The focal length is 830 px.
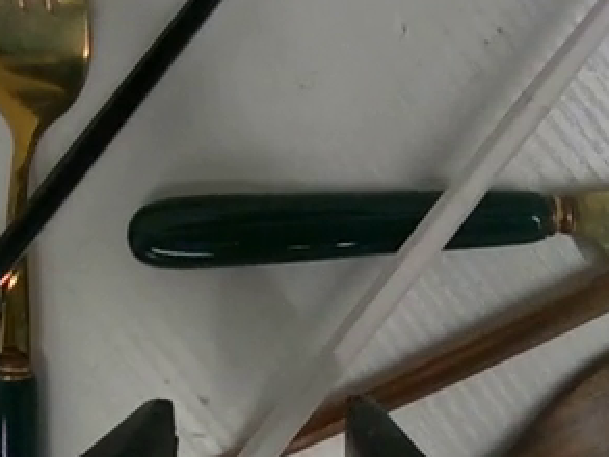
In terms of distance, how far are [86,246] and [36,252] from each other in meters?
0.01

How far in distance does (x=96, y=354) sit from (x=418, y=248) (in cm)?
7.3

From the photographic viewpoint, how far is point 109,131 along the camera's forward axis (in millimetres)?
166

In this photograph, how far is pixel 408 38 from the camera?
161 mm

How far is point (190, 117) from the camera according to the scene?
0.547ft

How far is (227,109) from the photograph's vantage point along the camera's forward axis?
166 mm

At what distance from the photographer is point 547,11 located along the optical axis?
15.8 centimetres

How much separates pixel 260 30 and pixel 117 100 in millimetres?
31

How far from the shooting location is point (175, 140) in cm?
16.8

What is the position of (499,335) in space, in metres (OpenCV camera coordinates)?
(0.040, 0.022, 0.166)

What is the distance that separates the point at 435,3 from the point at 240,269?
0.211 feet

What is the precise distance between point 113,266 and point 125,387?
27mm

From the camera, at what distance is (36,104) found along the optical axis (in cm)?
16.6

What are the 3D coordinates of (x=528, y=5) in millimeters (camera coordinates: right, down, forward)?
(42, -41, 158)

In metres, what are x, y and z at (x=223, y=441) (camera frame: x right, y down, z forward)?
(-0.018, 0.047, 0.177)

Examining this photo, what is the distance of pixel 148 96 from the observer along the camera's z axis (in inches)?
6.56

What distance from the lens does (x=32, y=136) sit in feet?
0.55
